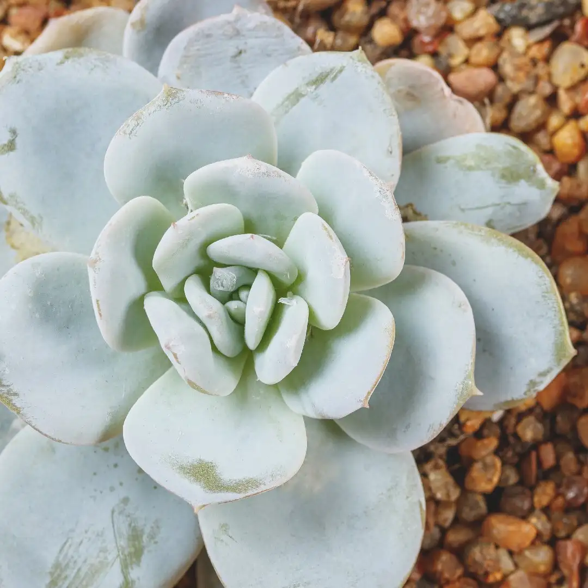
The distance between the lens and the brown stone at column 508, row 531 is 19.0cm.
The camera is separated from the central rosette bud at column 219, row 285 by 14.3cm.
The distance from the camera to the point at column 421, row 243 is 16.0cm.
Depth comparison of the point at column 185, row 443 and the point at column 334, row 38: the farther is the point at column 334, row 38.
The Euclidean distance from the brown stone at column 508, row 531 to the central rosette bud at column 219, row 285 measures 8.4cm.
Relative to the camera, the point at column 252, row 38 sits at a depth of 16.9cm.
